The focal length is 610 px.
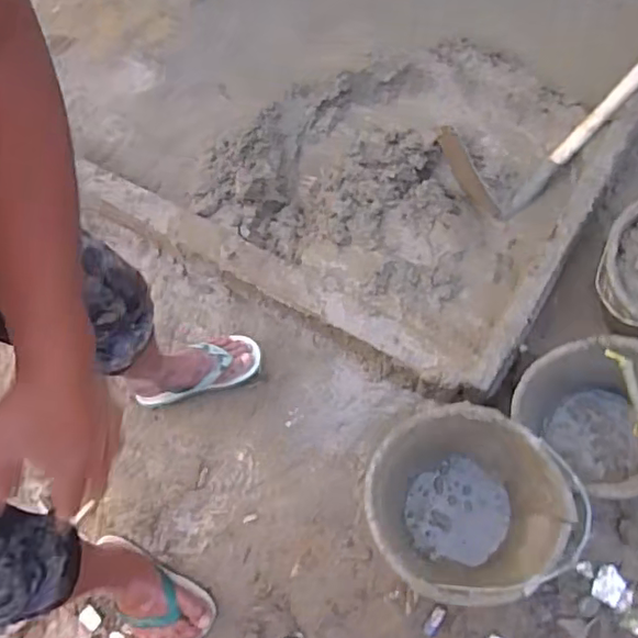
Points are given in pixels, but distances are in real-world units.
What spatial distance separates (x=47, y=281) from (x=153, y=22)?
1765 mm

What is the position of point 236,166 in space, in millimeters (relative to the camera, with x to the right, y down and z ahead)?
(-184, -359, 1435)

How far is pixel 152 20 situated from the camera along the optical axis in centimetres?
192.5

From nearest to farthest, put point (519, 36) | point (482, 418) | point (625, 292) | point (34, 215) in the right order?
point (34, 215), point (482, 418), point (625, 292), point (519, 36)

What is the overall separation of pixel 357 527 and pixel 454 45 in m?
1.18

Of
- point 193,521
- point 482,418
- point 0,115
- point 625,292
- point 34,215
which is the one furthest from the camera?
point 193,521

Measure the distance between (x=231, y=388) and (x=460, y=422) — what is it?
51.6 cm

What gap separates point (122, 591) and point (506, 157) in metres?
1.20

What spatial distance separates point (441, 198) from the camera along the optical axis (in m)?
1.35

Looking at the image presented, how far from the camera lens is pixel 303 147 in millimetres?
1517

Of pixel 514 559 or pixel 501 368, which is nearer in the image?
pixel 514 559

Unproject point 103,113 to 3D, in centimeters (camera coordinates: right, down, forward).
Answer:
(-54.6, -53.5, 161.8)

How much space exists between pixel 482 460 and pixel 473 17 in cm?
148.0

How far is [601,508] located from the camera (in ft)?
3.60

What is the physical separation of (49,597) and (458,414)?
623mm

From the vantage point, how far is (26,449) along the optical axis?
1.492ft

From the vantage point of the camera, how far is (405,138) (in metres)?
1.47

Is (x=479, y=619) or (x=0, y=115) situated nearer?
(x=0, y=115)

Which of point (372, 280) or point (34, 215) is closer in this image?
point (34, 215)

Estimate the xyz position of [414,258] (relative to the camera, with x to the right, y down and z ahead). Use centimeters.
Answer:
(20.7, -13.0, 127.4)

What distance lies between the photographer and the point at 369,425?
3.928 feet

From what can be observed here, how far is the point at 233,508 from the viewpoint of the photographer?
118.2 centimetres

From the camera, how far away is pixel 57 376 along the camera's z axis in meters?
0.45
